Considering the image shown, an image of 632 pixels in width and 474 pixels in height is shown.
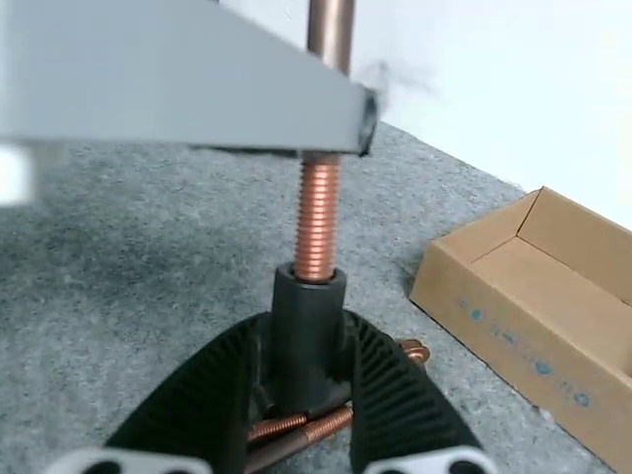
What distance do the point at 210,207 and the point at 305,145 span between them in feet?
0.949

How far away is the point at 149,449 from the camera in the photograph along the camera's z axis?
0.250ft

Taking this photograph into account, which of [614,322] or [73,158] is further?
[73,158]

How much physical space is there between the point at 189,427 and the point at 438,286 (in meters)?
0.218

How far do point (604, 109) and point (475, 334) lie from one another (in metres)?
0.260

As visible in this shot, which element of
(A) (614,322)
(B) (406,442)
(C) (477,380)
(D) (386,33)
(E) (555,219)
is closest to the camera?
(B) (406,442)

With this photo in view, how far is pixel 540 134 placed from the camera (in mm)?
432

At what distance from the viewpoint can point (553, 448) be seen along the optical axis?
0.750 ft

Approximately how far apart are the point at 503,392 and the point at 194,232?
228 mm

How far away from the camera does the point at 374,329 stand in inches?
4.58

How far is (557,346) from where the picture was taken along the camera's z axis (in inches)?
8.91

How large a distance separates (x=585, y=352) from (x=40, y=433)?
0.839 ft

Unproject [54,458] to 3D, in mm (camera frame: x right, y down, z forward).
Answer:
(-111, 94, 192)

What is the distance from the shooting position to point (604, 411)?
21.7 cm

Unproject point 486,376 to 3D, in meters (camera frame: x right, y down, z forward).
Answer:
(0.100, 0.081, 0.261)

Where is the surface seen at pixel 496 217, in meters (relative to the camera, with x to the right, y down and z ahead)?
(0.130, -0.014, 0.320)

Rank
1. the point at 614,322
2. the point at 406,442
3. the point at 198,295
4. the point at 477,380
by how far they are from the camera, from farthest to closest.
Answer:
the point at 614,322 → the point at 198,295 → the point at 477,380 → the point at 406,442

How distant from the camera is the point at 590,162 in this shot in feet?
1.340

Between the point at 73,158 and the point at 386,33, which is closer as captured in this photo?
the point at 73,158

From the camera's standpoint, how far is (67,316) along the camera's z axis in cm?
25.3

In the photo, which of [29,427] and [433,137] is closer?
[29,427]

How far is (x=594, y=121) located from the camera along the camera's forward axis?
395 mm

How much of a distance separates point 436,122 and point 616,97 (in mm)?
175
